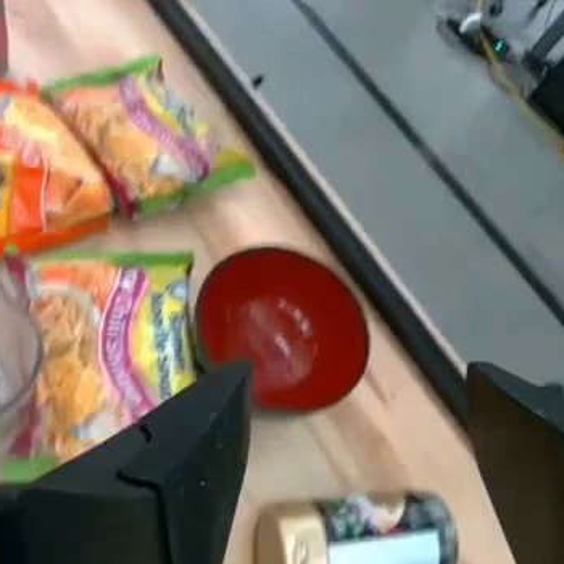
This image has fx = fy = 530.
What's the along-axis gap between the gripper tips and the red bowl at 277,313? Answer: Around 23.9 cm
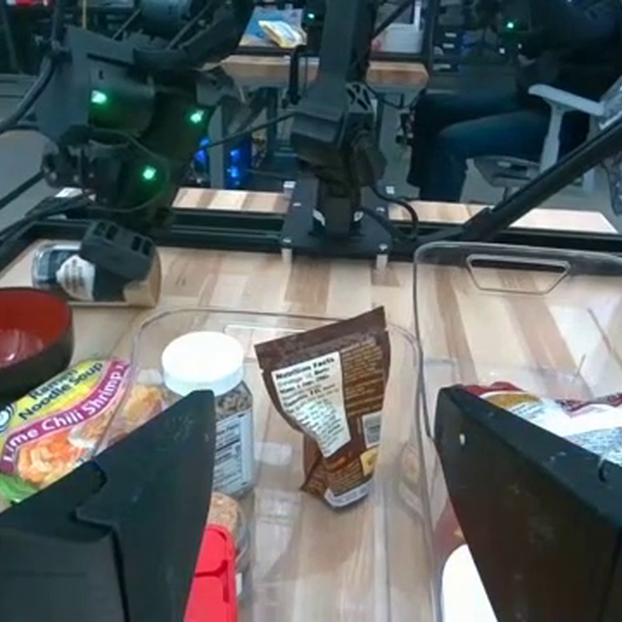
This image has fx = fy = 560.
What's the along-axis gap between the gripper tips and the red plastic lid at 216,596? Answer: Around 7.3 cm
